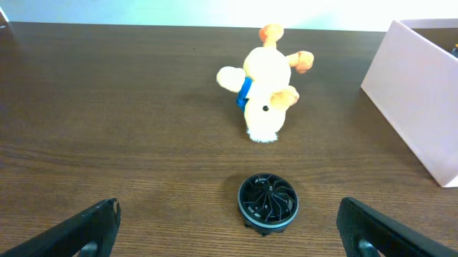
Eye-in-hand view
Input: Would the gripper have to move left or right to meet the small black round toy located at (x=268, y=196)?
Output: right
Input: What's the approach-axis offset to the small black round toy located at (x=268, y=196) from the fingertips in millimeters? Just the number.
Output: 81
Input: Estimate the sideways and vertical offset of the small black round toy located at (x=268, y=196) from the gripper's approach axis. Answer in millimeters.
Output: 33 right; 66 down
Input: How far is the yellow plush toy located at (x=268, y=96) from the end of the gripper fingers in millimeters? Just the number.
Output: 191
